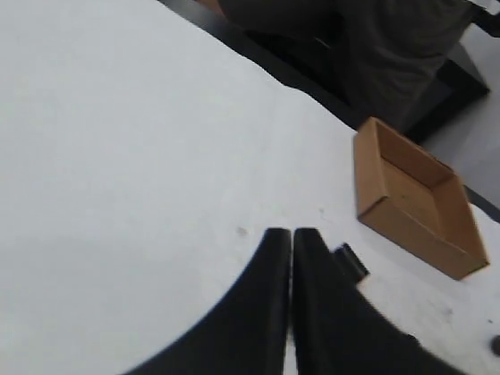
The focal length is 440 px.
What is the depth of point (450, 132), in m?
1.509
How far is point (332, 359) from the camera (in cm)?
6.2
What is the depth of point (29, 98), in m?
0.298
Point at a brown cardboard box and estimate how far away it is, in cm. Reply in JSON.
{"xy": [412, 198], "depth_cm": 55.3}
